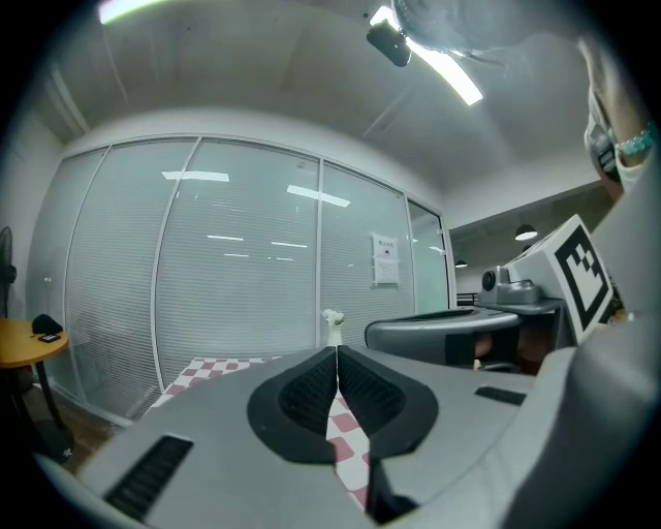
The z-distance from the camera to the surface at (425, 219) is 1.912 meters.
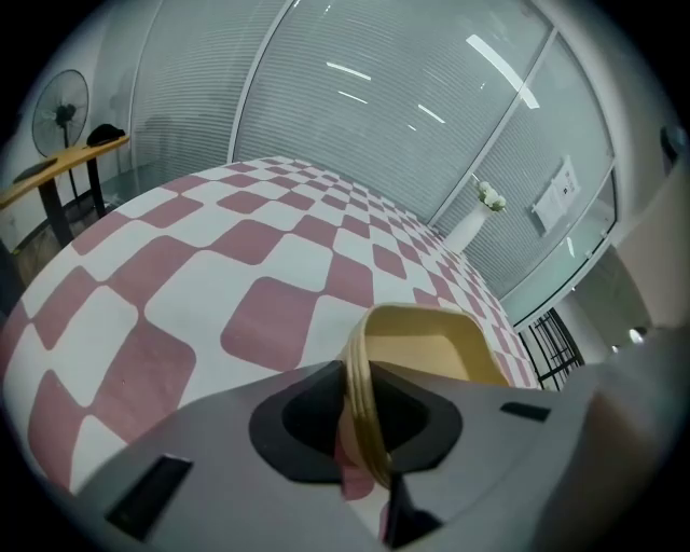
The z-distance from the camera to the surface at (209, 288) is 0.117 meters.
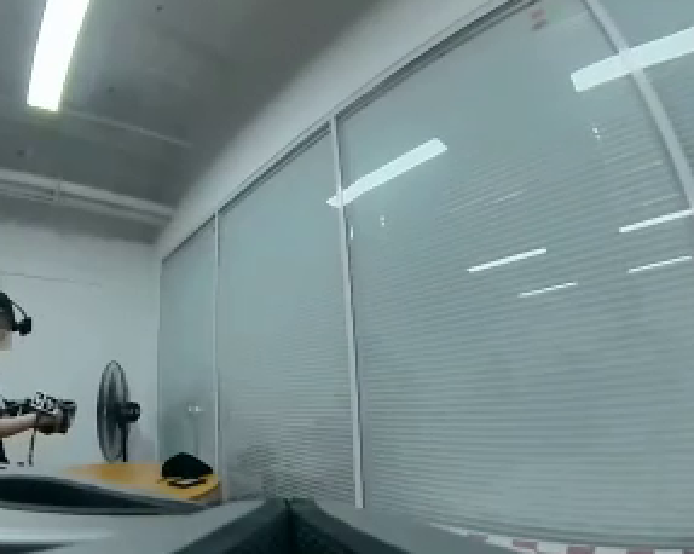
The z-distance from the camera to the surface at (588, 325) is 0.829 meters.
